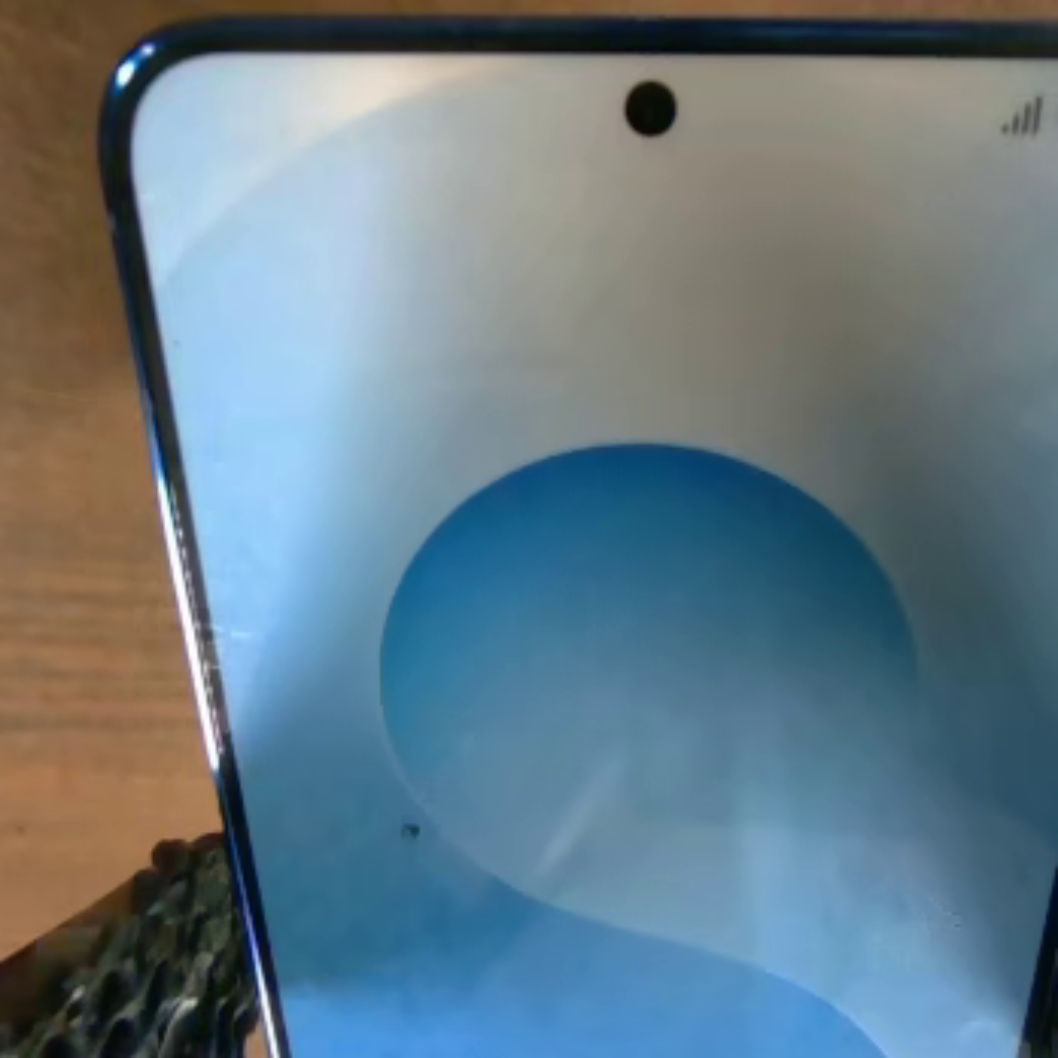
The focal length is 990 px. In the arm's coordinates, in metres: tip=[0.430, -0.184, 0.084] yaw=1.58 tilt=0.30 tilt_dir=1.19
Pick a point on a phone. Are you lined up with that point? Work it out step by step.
Phone: at (664, 320)
Where the gripper would land: (661, 898)
Error right in the image ~ 0.002 m
Error up in the image ~ 0.056 m
Image right, in the arm's axes = (cos(yaw), sin(yaw)) = (cos(1.58), sin(1.58)) = (-0.009, 1.000)
Image up, in the arm's axes = (-sin(yaw), cos(yaw)) = (-1.000, -0.009)
Move = error right * image right + error up * image up = 0.002 * (-0.009, 1.000) + 0.056 * (-1.000, -0.009) = (-0.056, 0.001) m
Goal = tip + move = (0.430, -0.184) + (-0.056, 0.001) = (0.374, -0.183) m
Distance to move = sqrt((-0.056)**2 + 0.001**2) = 0.056 m
Lined up (within 0.02 m)? 0.056 >= 0.02, so no
